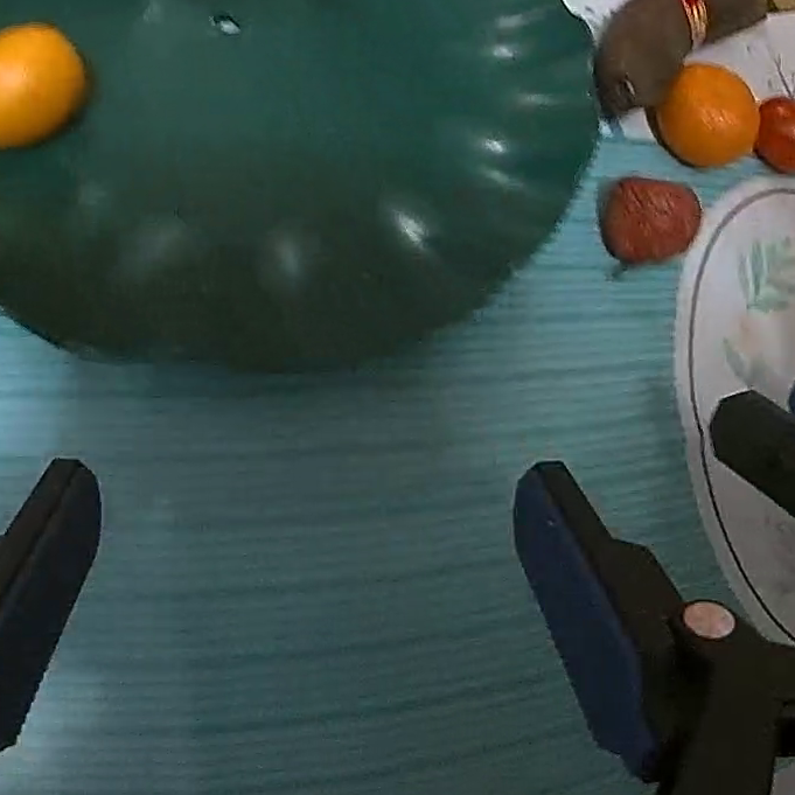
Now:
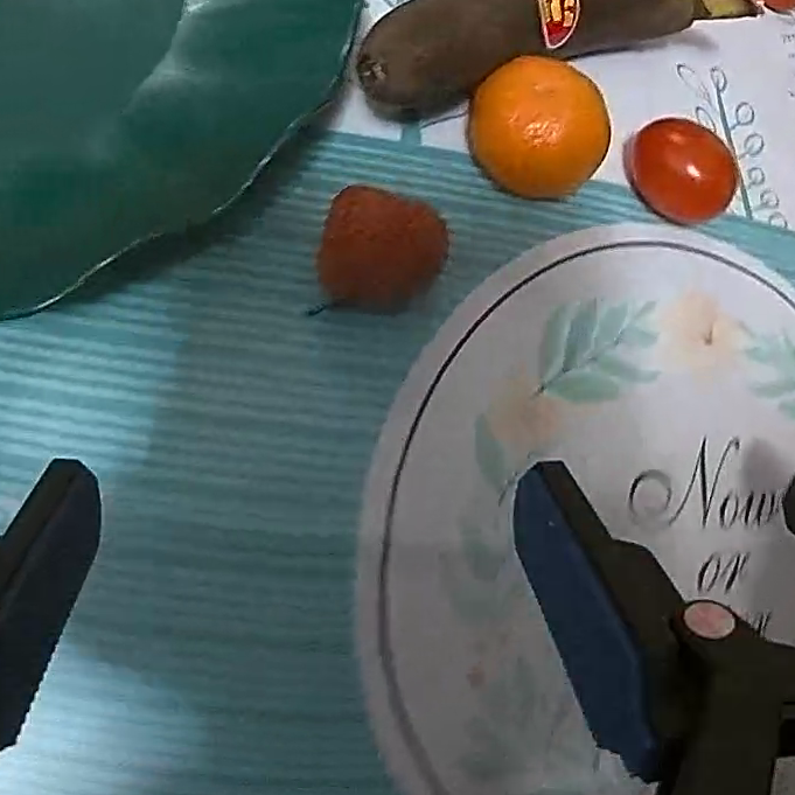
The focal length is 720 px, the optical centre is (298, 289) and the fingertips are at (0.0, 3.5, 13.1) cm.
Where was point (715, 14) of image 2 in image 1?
[781, 9]
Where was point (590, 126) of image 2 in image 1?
[748, 110]
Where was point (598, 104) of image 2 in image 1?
[748, 93]
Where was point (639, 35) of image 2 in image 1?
[732, 30]
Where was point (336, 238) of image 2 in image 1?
[628, 218]
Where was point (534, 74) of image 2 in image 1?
[704, 74]
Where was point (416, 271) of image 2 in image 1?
[690, 235]
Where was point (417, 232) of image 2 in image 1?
[685, 205]
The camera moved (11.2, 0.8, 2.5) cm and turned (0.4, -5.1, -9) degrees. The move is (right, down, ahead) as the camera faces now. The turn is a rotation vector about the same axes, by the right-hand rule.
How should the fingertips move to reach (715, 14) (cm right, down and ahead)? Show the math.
Same point in image 1: (781, 9)
Lens distortion: too large to triangulate
Depth by eye ≈ 20.9 cm
Right of the camera ≈ 14.7 cm
Down from the camera ≈ -9.7 cm
From the fingertips = (right, down, depth) − fingertips = (14.7, -9.7, 20.9) − (0.0, 3.5, 13.1) = (14.7, -13.2, 7.8) cm
Between the fingers? no
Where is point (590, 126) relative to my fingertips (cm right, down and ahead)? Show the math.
Same point in image 1: (748, 110)
Lens distortion: too large to triangulate
Depth by eye ≈ 17.7 cm
Right of the camera ≈ 7.8 cm
Down from the camera ≈ -4.3 cm
From the fingertips = (right, down, depth) − fingertips = (7.8, -4.3, 17.7) − (0.0, 3.5, 13.1) = (7.8, -7.8, 4.6) cm
Between the fingers? no
